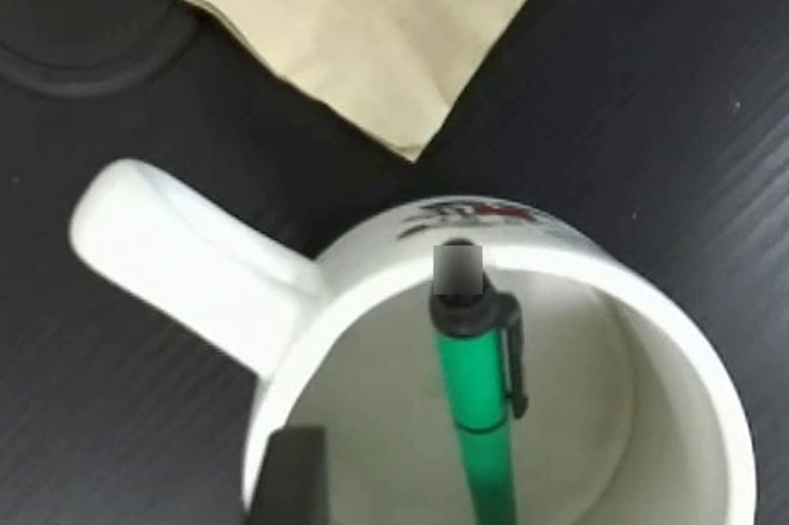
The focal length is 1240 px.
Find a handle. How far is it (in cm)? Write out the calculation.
Pixel: (154, 234)
Opposite edges: (85, 192), (298, 326)
Size in pixels = √((298 - 85)² + (326 - 192)²) = 252 px
True size ≈ 4.7 cm
Depth = focal length × true size / size in pixels = 1240 × 4.7 / 252 = 23.1 cm
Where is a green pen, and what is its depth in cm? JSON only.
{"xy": [471, 310], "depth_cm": 19.9}
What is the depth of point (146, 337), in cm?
30.8
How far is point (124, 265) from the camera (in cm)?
21.7
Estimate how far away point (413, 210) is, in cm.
27.5
